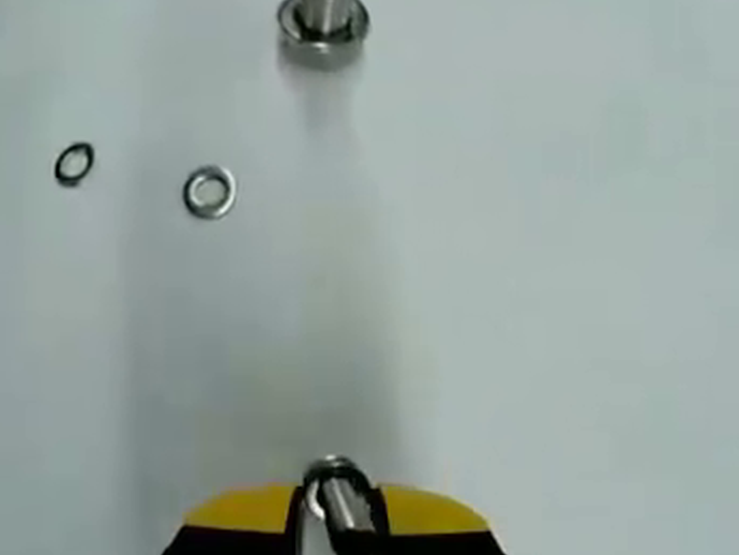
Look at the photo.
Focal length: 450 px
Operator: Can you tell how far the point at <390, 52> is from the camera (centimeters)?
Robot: about 17.4 centimeters
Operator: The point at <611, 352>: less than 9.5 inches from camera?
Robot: yes
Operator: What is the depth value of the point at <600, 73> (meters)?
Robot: about 0.194 meters
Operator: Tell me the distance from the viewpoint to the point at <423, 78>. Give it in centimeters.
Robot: about 17.3 centimeters
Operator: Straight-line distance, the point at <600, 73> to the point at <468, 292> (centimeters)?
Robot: about 14.4 centimeters
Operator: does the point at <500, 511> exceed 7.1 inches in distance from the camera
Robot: no
